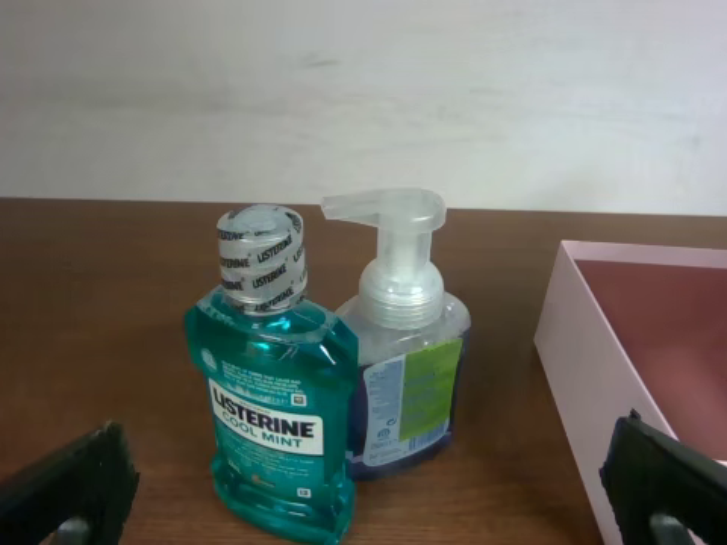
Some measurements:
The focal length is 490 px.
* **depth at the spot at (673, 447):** 8 cm
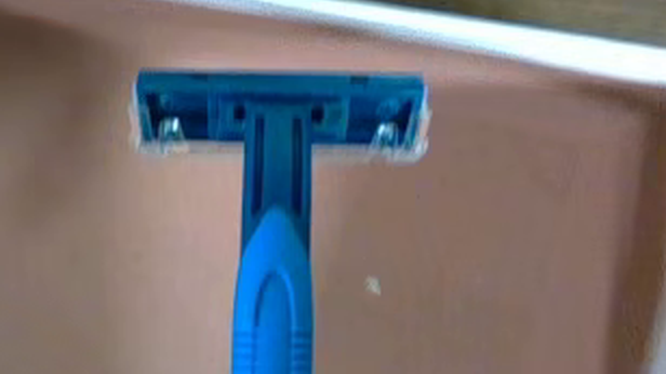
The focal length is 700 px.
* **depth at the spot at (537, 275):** 19 cm
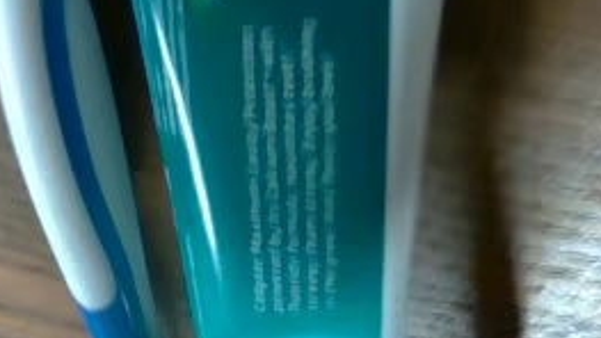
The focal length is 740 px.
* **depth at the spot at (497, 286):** 9 cm
